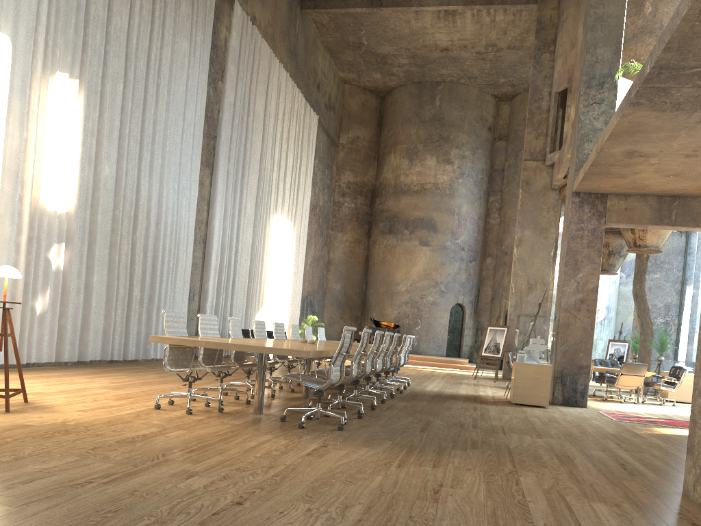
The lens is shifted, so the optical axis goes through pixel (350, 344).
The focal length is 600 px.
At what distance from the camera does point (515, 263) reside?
1777 cm

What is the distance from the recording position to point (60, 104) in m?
8.99

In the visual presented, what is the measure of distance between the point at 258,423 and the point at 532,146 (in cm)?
1500

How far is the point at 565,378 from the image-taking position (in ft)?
35.7

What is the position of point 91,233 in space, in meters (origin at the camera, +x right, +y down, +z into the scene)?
(-4.31, -1.85, 10.00)

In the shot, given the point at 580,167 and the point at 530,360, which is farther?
the point at 530,360

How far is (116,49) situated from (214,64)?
4206 millimetres

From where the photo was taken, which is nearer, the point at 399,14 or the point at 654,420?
the point at 654,420

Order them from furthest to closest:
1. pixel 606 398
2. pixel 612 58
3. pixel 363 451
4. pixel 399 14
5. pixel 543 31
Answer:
pixel 399 14 > pixel 543 31 > pixel 606 398 > pixel 612 58 > pixel 363 451

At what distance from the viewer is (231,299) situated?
1580cm

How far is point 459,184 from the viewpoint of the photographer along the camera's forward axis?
977 inches

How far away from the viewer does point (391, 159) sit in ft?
84.0

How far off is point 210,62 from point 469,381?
9.82 meters

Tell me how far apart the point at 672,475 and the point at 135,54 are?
10694mm

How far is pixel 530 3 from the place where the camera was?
17900mm

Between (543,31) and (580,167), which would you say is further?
(543,31)

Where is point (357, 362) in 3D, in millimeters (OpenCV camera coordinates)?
(86, 217, 7160)

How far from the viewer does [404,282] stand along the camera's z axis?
24970 millimetres

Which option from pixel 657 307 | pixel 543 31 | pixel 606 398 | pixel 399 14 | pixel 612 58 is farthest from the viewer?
pixel 399 14

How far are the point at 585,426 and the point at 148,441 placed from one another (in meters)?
5.85

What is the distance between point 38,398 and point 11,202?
11.6 feet

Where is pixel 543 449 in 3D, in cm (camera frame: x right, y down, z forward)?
(188, 102, 584)

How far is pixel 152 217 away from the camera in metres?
11.6
